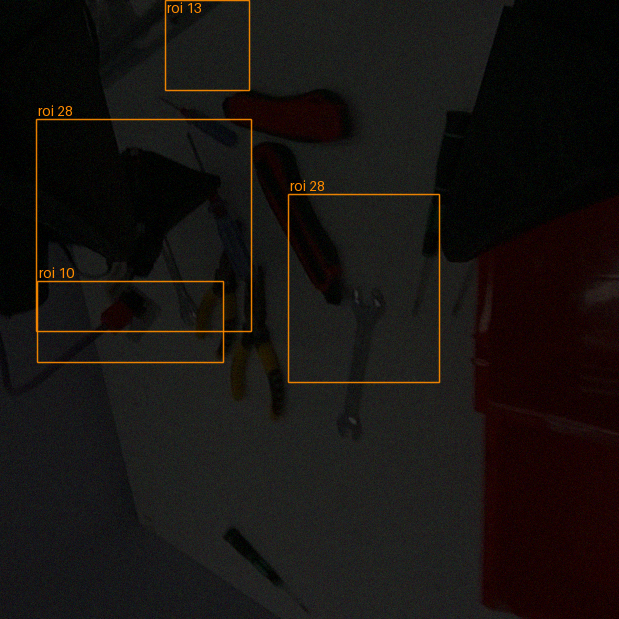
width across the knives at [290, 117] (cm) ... 3.3
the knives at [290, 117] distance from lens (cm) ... 40.7
